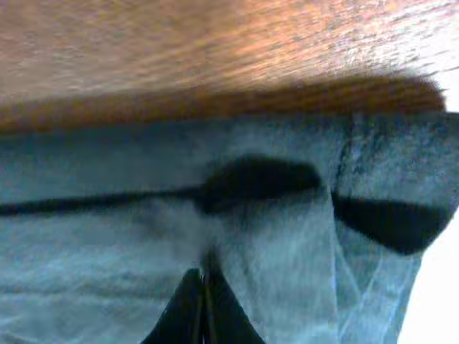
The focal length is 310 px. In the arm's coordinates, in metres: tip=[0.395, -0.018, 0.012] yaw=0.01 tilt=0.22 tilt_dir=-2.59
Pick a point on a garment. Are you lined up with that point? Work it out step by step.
Garment: at (62, 223)
Where the gripper would land: (207, 261)
Error right in the image ≈ -0.054 m
Error up in the image ≈ 0.006 m
Image right, in the arm's axes = (cos(yaw), sin(yaw)) = (cos(0.01), sin(0.01)) = (1.000, 0.010)
Image up, in the arm's axes = (-sin(yaw), cos(yaw)) = (-0.010, 1.000)
Move = error right * image right + error up * image up = -0.054 * (1.000, 0.010) + 0.006 * (-0.010, 1.000) = (-0.054, 0.005) m
New position = tip + move = (0.395, -0.018) + (-0.054, 0.005) = (0.341, -0.013) m
Length of the move = sqrt((-0.054)^2 + 0.005^2) = 0.054 m
Lined up (within 0.02 m)? 0.054 >= 0.02, so no
